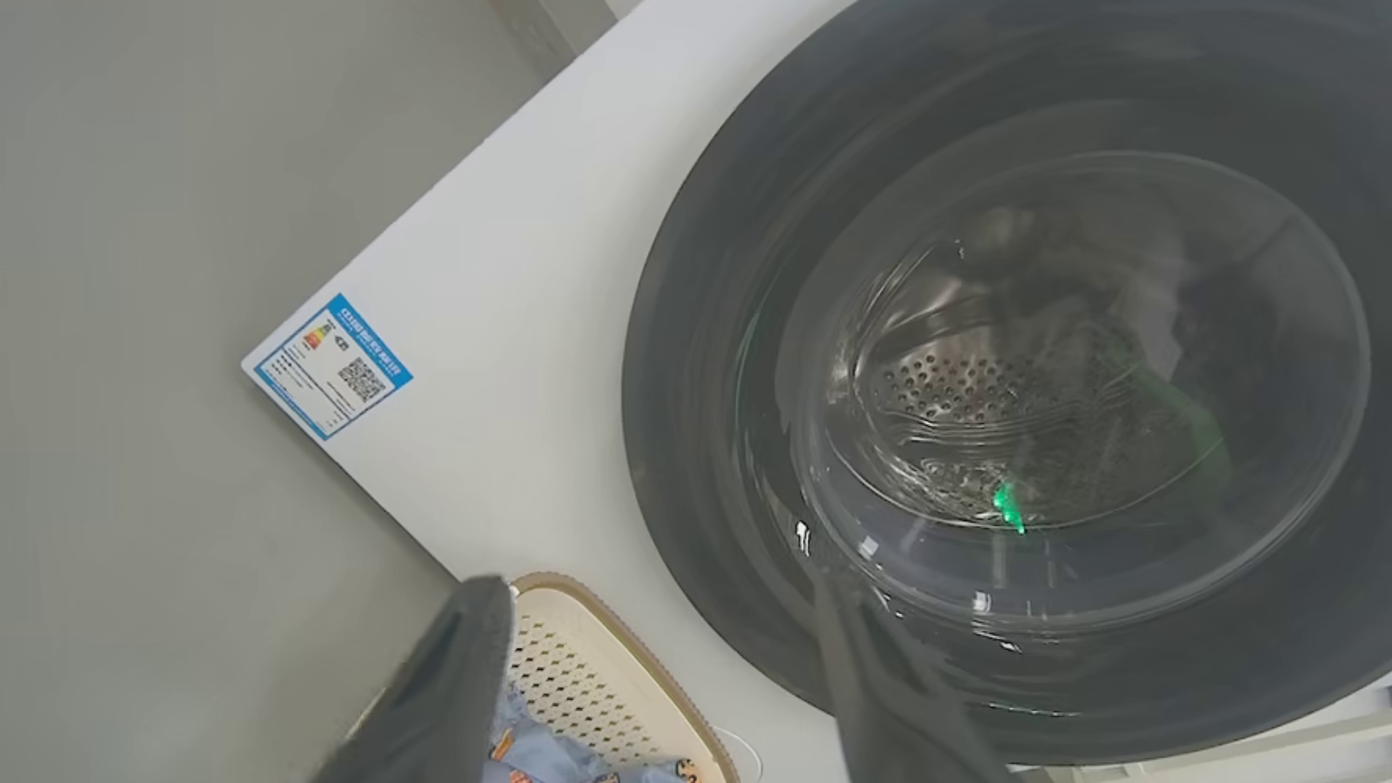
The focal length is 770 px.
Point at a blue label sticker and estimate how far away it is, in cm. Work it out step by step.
Position in the image: (332, 370)
Edge pixels: (296, 330), (367, 410)
Size in pixels = sqrt((367 - 296)^2 + (410 - 330)^2) = 107 px
Actual size: about 6.6 cm
Distance = focal length * actual size / size in pixels = 770 * 6.6 / 107 = 47.5 cm
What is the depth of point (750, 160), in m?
0.353
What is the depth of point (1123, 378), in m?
0.457
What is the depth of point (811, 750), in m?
0.645
